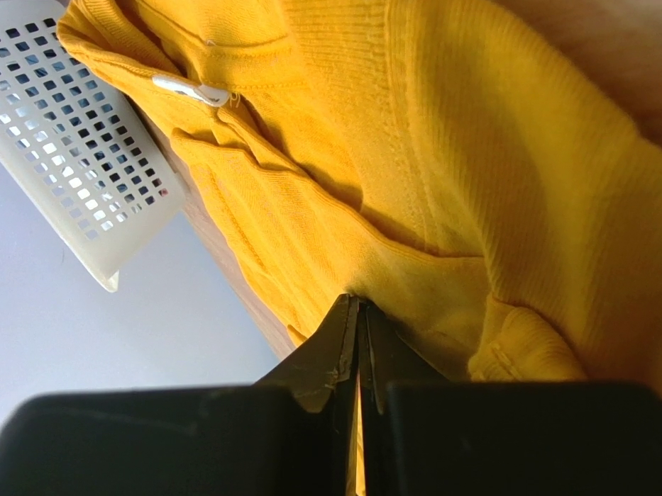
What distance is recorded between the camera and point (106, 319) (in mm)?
808

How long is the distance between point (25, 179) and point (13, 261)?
43.9 cm

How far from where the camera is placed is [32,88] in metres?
0.371

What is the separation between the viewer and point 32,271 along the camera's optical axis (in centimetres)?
73.9

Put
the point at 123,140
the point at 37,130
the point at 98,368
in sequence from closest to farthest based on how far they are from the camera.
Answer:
the point at 37,130
the point at 123,140
the point at 98,368

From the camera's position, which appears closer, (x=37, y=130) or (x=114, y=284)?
(x=37, y=130)

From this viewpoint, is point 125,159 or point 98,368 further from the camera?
point 98,368

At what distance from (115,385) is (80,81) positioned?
2.052 ft

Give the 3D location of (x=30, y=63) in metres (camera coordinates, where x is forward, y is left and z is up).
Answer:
(0.371, 0.234, 0.145)

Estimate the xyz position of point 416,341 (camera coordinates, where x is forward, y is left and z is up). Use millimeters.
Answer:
(124, -24, -26)

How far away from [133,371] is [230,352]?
0.176 metres

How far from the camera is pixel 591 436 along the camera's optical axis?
0.098 ft

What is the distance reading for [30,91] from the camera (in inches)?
14.61

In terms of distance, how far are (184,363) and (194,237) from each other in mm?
252

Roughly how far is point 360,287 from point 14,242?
0.758 m

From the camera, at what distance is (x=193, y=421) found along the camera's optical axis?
33mm

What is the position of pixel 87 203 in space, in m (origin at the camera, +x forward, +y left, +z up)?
(0.397, 0.203, 0.038)

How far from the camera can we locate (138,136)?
16.39 inches

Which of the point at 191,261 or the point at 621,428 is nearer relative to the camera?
the point at 621,428

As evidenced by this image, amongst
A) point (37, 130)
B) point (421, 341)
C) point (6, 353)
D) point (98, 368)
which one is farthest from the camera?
point (98, 368)

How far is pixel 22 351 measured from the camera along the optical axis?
0.764m

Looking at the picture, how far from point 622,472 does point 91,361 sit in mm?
916

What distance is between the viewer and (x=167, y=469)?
0.102 ft
